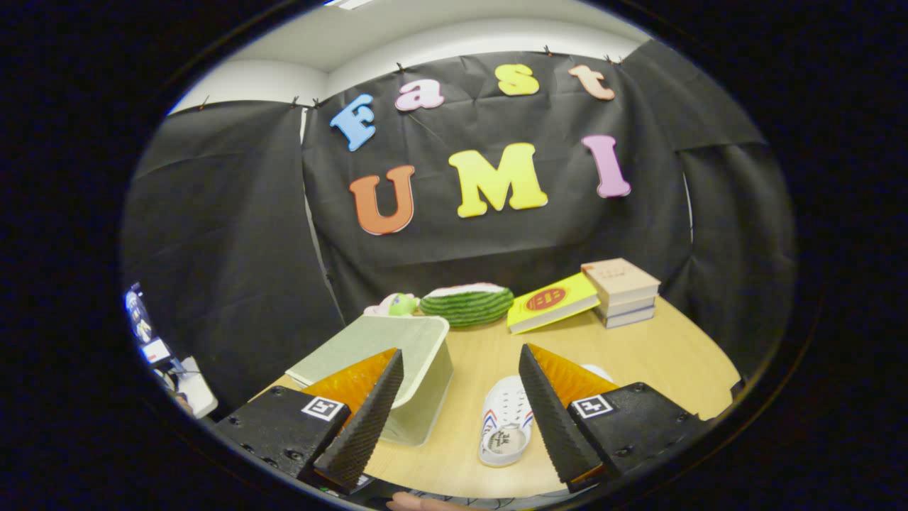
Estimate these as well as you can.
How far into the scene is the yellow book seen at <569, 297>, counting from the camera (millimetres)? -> 597 millimetres
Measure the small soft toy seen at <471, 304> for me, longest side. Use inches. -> 11.4 inches
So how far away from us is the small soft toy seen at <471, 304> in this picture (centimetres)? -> 66.0 centimetres
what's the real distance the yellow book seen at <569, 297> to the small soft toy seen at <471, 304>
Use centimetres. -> 28.9 centimetres
